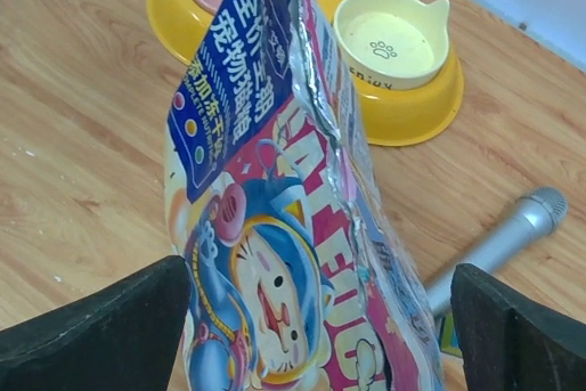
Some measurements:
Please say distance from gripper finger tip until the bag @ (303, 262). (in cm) My estimate: 6.9 cm.
